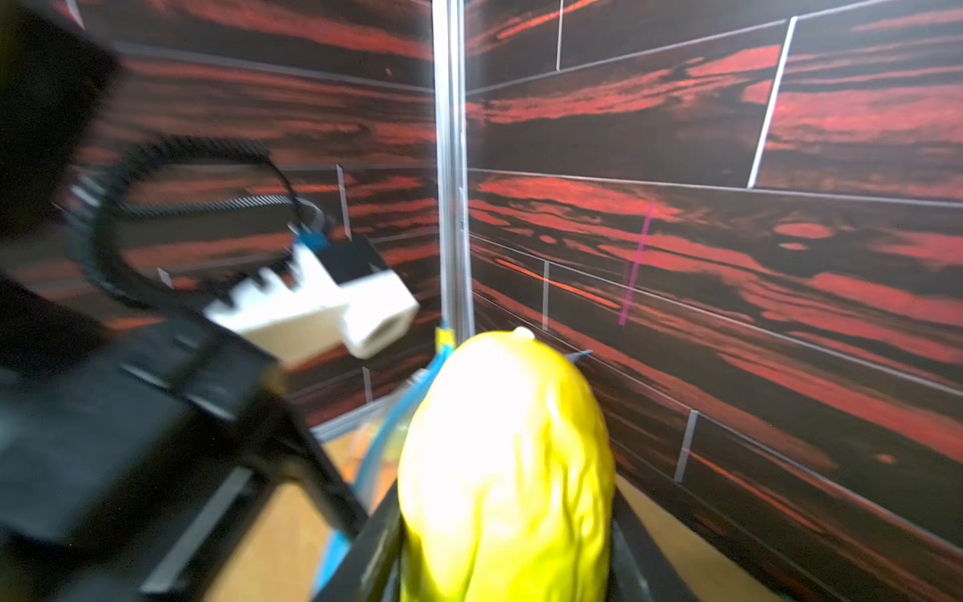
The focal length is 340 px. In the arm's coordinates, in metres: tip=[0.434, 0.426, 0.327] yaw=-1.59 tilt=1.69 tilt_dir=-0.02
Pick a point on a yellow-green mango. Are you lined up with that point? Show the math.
Yellow-green mango: at (506, 458)
Going straight down, the gripper lands at: (489, 490)
Error right in the image ~ 0.003 m
Error up in the image ~ -0.018 m, after correcting for the viewing angle (in raw pixels, the point is above the landing spot)
Image right, in the arm's axes = (cos(yaw), sin(yaw)) = (cos(-1.59), sin(-1.59)) = (-0.019, -1.000)
Image up, in the arm's axes = (-sin(yaw), cos(yaw)) = (1.000, -0.019)
Move = error right * image right + error up * image up = 0.003 * (-0.019, -1.000) + (-0.018) * (1.000, -0.019) = (-0.018, -0.003) m
Goal = tip + move = (0.434, 0.426) + (-0.018, -0.003) = (0.416, 0.423) m
Distance to move = sqrt((-0.018)**2 + (-0.003)**2) = 0.018 m
Lined up (within 0.02 m)? 0.018 < 0.02, so yes
